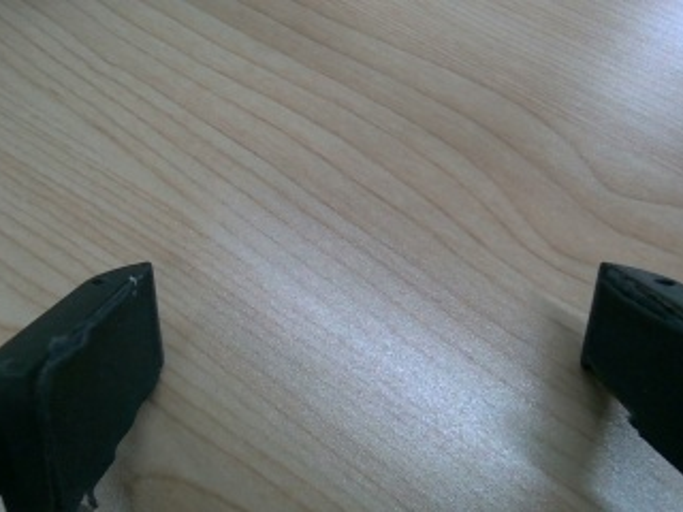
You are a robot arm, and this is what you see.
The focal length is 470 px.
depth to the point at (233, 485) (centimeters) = 8.8
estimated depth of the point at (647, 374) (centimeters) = 7.1
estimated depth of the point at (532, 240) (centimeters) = 11.4
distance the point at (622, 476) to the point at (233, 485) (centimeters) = 7.5
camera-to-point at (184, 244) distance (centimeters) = 11.2
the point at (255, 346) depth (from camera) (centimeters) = 10.1
